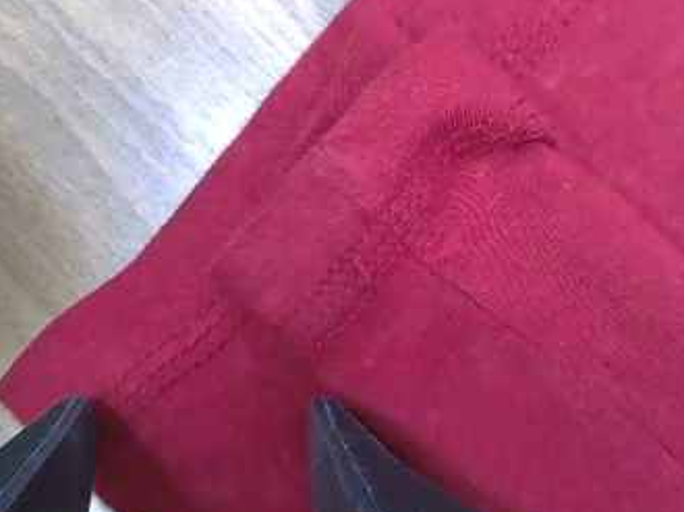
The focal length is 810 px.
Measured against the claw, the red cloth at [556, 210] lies right.
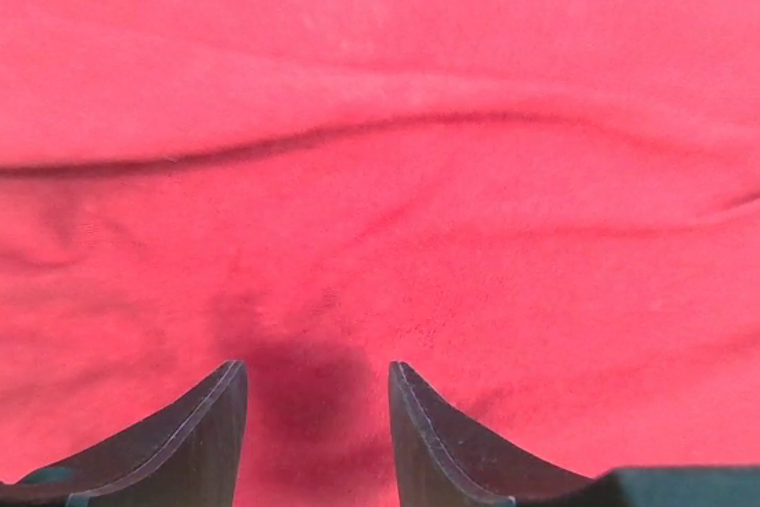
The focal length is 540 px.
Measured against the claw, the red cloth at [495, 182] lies right.
